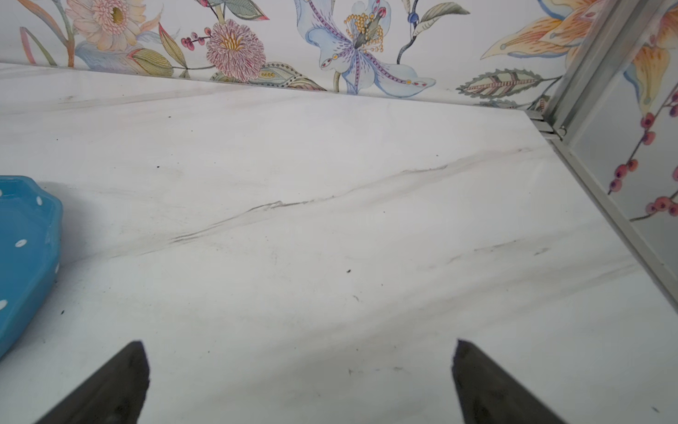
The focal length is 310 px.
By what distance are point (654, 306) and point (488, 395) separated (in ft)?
0.783

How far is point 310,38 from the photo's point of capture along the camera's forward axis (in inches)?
16.47

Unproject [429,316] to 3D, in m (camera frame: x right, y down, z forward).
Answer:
(0.058, 0.063, 0.220)

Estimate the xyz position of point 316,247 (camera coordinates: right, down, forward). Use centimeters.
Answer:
(-1.9, 2.5, 24.5)

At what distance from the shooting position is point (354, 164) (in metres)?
0.322

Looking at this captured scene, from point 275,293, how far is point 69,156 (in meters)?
0.261

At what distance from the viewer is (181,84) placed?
0.404 m

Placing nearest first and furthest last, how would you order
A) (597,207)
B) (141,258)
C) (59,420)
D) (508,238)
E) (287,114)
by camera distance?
(59,420)
(141,258)
(508,238)
(597,207)
(287,114)

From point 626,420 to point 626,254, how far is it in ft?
0.433

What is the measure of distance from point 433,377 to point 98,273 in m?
0.231

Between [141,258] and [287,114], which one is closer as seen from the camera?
[141,258]

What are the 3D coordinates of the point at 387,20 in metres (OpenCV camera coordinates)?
(0.062, -0.237, 0.406)

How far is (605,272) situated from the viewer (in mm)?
265

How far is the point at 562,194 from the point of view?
32.3cm

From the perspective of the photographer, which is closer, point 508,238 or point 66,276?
point 66,276

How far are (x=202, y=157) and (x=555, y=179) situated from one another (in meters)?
0.357

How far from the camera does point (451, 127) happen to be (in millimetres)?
391

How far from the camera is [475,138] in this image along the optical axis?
14.87 inches

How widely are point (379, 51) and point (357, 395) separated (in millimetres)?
397

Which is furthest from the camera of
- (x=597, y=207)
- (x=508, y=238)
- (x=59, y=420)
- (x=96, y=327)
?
(x=597, y=207)

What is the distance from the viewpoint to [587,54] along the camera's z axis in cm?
42.4

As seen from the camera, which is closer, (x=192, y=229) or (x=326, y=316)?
(x=326, y=316)

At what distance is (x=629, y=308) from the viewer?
0.245 m
